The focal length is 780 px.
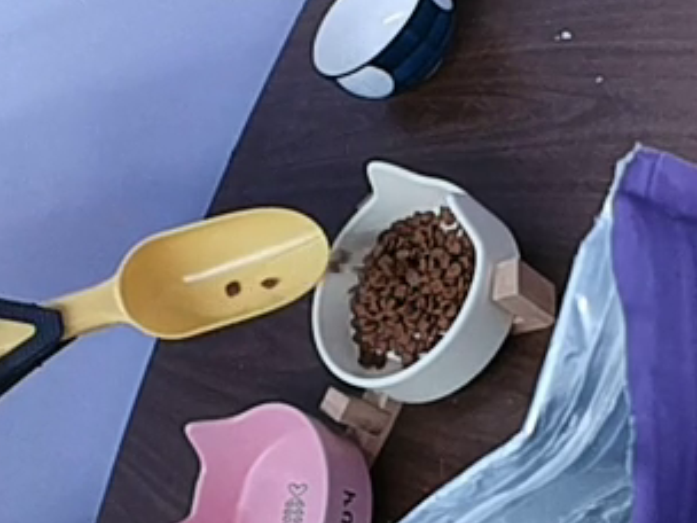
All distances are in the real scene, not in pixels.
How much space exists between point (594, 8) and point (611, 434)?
43.5 cm

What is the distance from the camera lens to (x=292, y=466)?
1.562ft

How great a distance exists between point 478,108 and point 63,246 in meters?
0.415

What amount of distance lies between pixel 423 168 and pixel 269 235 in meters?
0.154

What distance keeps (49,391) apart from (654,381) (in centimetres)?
69.6

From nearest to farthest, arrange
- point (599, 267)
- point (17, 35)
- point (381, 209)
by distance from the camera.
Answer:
point (599, 267), point (381, 209), point (17, 35)

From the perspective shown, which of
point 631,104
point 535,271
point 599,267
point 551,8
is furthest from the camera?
point 551,8

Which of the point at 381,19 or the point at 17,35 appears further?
the point at 17,35

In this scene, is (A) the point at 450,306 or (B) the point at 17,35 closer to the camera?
(A) the point at 450,306

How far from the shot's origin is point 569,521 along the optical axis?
0.129 meters

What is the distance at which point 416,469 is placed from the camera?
0.438 metres

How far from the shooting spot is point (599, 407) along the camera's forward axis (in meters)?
0.128

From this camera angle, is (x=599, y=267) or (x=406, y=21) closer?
(x=599, y=267)

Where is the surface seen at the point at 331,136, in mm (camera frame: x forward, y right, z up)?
(647, -15, 104)

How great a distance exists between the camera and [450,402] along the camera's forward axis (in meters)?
0.440

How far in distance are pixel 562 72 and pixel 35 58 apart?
482 mm

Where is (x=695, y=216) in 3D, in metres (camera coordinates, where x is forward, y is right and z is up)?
(0.129, 0.061, 0.009)

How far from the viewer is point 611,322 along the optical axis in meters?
0.125

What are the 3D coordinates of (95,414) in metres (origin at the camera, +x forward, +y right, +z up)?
(0.729, -0.252, -0.142)

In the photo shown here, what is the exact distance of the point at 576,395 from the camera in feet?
0.426

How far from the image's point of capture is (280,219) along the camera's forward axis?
43.6cm

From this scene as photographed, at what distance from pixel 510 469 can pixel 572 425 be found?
1.5 cm

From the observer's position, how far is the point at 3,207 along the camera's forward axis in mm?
676
